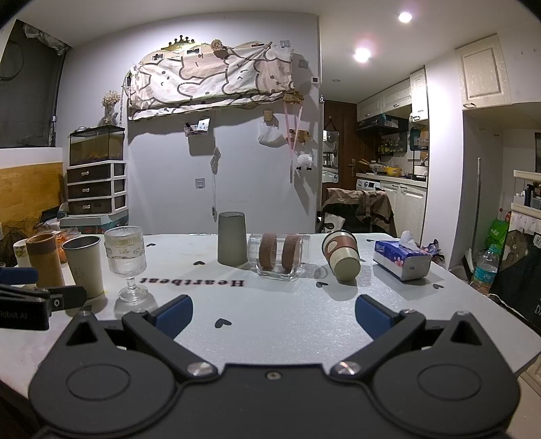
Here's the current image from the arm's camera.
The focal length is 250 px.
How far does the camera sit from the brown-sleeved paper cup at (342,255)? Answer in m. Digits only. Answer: 0.480
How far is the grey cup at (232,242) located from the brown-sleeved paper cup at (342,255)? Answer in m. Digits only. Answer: 0.244
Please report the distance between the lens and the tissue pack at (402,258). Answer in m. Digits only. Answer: 0.468
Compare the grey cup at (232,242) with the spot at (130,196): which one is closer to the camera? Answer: grey cup at (232,242)
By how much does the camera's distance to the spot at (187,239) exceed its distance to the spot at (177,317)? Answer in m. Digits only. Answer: 0.636
